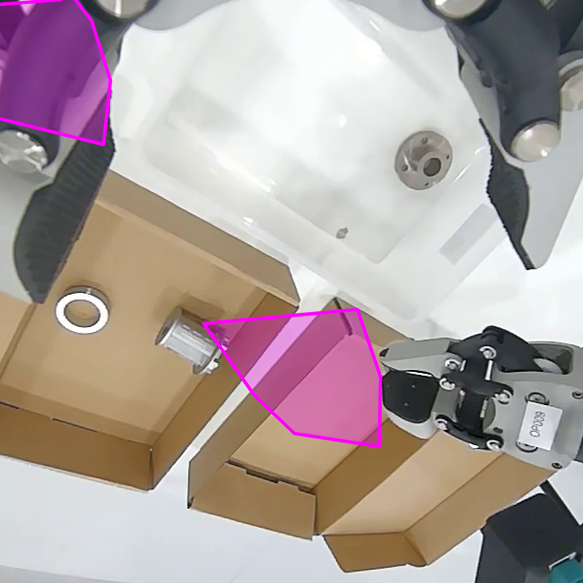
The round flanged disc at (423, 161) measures 5 centimeters across.
